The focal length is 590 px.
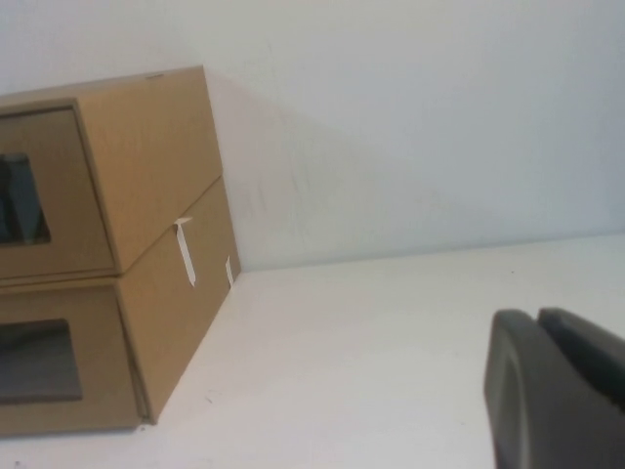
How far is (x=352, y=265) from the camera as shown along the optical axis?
2.726ft

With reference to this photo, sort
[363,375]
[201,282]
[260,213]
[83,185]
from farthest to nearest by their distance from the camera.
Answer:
[260,213]
[201,282]
[363,375]
[83,185]

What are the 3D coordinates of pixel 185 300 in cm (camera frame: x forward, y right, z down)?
(62.7, -12.7, 6.3)

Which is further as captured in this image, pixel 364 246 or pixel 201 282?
pixel 364 246

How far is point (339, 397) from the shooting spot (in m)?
0.53

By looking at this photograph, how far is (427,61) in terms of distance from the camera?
72.8 cm

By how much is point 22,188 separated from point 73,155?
0.06m

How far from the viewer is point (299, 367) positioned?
1.920ft

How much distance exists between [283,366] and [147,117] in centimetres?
27.4

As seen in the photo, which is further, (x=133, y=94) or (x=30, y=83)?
(x=30, y=83)

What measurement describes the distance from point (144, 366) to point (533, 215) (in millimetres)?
542

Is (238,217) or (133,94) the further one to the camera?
(238,217)

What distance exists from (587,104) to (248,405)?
547mm

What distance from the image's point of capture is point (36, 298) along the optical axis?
49.2cm

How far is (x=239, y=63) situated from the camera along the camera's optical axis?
745 mm

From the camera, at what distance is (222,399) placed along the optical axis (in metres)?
0.55

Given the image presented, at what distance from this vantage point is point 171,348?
0.58 m

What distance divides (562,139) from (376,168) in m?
0.23

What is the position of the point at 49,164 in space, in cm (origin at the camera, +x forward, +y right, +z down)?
(44.4, -19.0, -5.7)

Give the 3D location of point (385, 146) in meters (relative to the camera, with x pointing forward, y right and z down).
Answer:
(0.770, 0.105, -0.124)

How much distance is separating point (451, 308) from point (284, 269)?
0.27 metres

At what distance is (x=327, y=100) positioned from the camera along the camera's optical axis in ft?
2.47

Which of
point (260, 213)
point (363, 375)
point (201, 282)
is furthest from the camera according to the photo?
point (260, 213)
